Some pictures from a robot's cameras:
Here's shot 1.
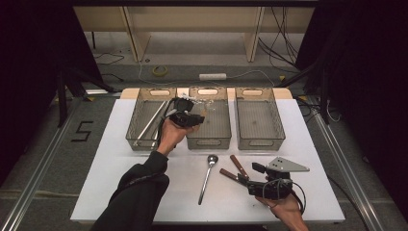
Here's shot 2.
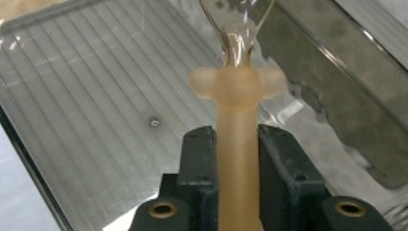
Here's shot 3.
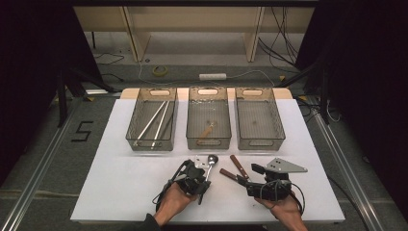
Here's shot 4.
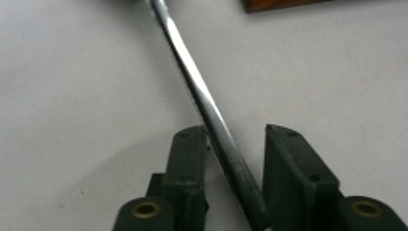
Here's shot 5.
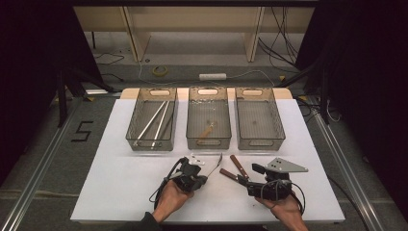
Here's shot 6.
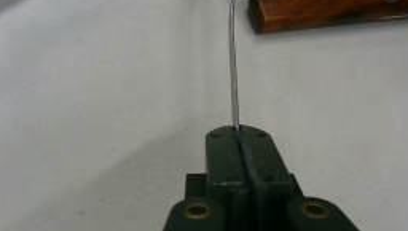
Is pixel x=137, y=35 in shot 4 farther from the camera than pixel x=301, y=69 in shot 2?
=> no
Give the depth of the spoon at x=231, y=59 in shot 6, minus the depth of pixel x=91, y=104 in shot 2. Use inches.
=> -3.7 inches
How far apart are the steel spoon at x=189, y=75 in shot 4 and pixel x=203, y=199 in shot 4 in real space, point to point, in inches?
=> 2.3 inches
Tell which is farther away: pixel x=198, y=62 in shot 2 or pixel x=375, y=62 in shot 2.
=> pixel x=198, y=62 in shot 2
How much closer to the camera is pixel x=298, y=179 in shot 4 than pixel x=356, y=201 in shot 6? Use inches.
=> 2.0 inches
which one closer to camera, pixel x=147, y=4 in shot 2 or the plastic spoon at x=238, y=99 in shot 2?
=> the plastic spoon at x=238, y=99 in shot 2
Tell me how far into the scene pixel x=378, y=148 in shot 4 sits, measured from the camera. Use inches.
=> 4.7 inches
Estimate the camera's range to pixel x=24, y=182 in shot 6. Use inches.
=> 4.2 inches
